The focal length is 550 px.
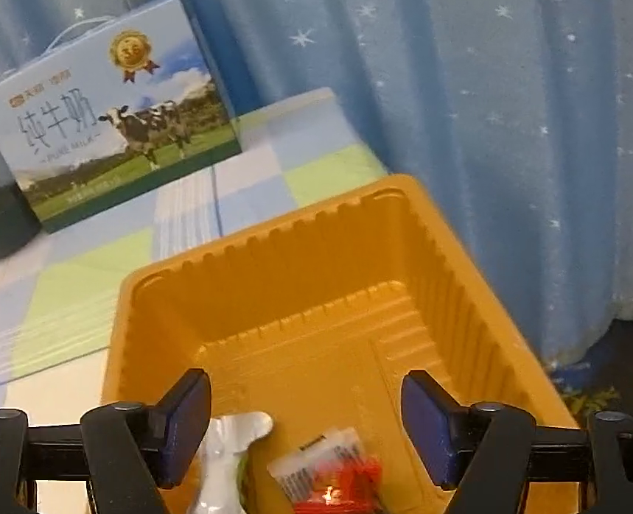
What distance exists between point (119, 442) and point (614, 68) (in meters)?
0.933

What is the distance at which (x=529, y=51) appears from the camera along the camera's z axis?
0.715 m

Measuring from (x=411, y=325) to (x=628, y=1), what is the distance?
69.7 centimetres

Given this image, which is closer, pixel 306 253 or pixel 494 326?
pixel 494 326

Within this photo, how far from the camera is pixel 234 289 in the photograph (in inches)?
15.12

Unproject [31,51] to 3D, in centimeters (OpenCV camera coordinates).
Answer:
(-49.5, -35.8, 82.4)

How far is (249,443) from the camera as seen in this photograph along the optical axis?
0.291m

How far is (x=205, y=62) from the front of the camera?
586 mm

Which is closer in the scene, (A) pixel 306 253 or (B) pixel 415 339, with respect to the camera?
(B) pixel 415 339

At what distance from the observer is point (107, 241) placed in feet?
1.898

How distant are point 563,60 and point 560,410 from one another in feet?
2.324

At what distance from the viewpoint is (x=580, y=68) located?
760 millimetres

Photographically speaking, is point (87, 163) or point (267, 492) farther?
point (87, 163)

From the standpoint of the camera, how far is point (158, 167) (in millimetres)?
639

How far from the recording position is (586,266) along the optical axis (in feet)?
3.262

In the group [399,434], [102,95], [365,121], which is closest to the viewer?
[399,434]

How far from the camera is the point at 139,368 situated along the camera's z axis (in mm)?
322

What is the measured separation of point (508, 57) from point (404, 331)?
21.61 inches

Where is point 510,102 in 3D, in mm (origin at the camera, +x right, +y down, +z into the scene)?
(291, -230, 771)

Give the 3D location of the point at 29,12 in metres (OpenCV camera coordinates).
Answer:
(-0.492, -0.418, 0.790)

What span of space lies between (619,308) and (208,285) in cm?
105.1

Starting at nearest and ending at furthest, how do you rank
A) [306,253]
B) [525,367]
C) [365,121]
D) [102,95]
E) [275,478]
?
1. [525,367]
2. [275,478]
3. [306,253]
4. [102,95]
5. [365,121]

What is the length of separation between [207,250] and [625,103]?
2.586 feet
